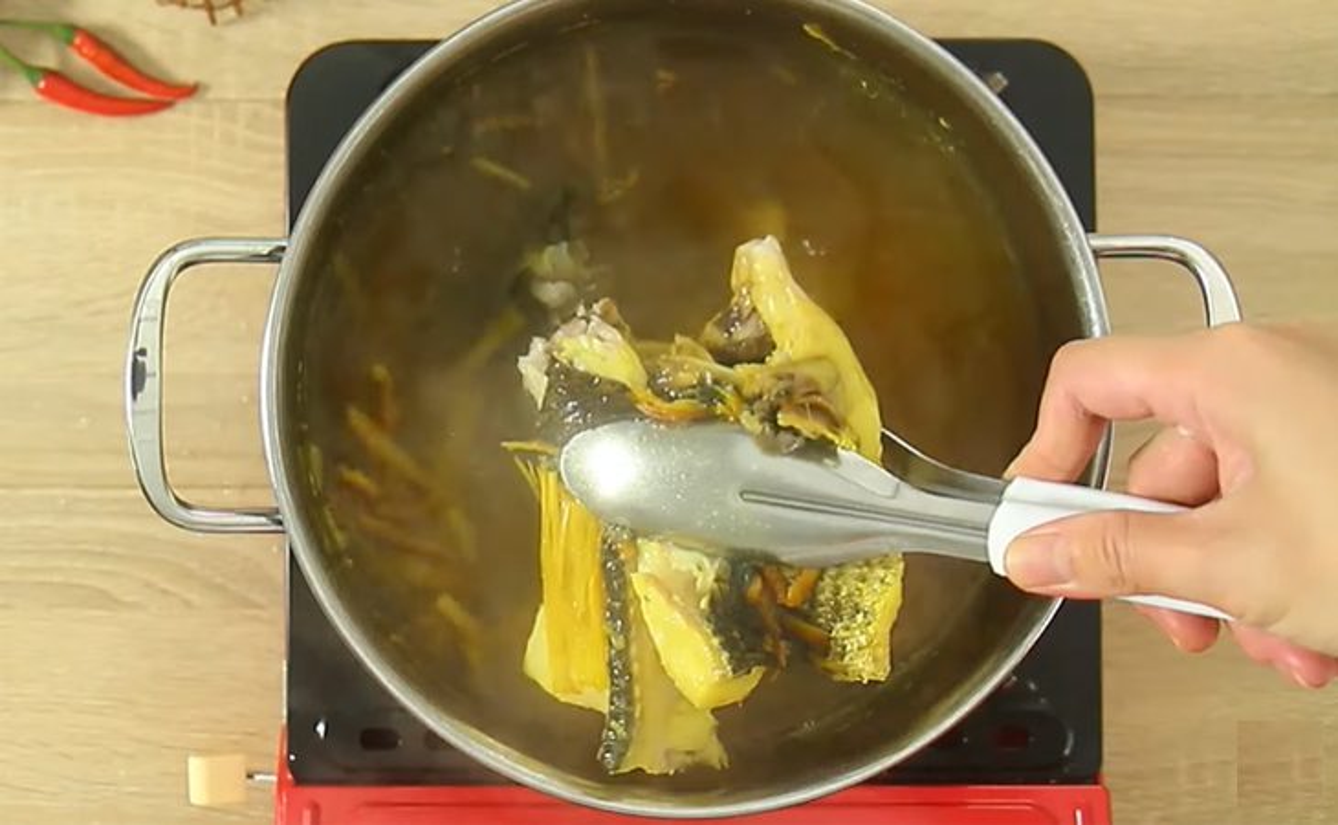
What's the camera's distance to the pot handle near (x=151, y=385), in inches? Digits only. 30
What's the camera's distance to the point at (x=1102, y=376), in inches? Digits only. 28
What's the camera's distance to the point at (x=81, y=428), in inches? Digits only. 35
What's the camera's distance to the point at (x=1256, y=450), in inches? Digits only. 26
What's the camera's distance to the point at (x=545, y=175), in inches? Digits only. 33
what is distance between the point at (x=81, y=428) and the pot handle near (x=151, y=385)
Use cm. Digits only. 12
